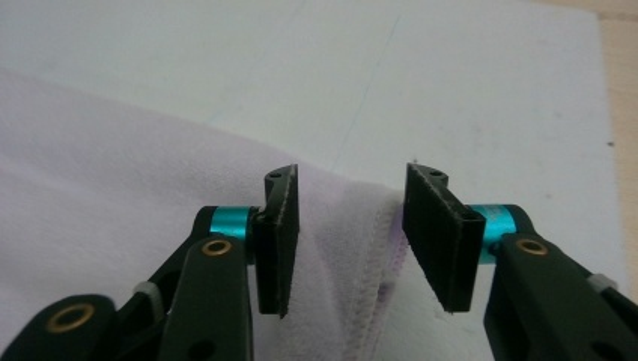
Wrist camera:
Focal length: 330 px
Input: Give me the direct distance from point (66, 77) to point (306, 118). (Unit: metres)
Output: 0.151 metres
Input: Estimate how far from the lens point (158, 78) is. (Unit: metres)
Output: 0.193 metres
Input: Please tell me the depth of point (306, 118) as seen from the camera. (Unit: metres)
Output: 0.172 metres
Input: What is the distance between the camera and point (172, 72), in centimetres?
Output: 19.6 centimetres
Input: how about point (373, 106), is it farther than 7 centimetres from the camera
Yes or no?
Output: yes
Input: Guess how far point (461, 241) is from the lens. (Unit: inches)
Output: 2.7 inches
